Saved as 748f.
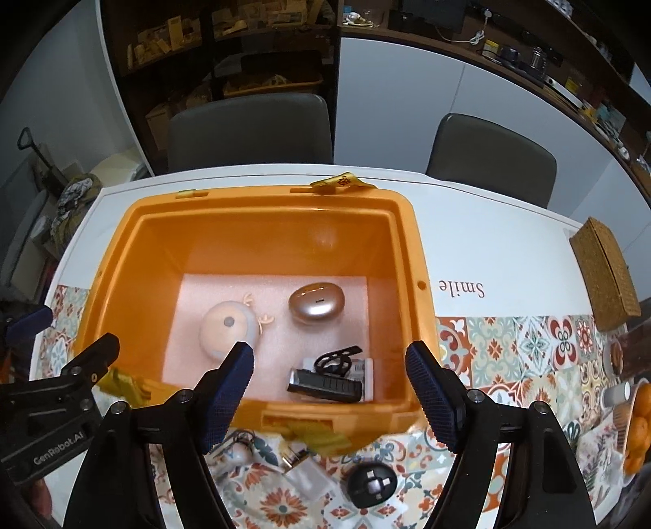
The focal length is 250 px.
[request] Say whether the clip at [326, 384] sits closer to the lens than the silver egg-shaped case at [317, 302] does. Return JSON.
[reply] {"result": true}
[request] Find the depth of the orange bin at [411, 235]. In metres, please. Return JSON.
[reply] {"result_m": 0.191}
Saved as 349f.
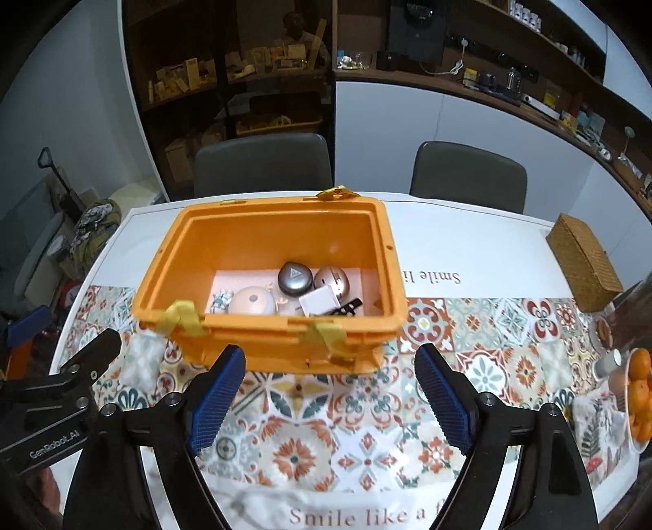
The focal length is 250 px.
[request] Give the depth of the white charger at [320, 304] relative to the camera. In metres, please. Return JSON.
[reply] {"result_m": 0.343}
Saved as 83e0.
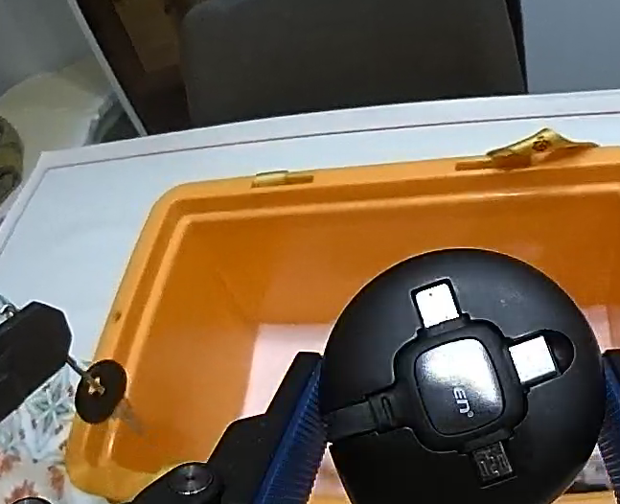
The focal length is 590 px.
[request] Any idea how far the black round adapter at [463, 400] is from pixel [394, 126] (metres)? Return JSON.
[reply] {"result_m": 0.496}
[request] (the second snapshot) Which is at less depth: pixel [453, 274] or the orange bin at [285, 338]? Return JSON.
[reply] {"result": "orange bin at [285, 338]"}
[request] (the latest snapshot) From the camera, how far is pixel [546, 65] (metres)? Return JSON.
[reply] {"result_m": 0.901}
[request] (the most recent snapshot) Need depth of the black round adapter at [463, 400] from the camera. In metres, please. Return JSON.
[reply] {"result_m": 0.096}
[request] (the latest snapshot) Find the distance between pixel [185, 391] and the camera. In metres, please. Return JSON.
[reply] {"result_m": 0.353}
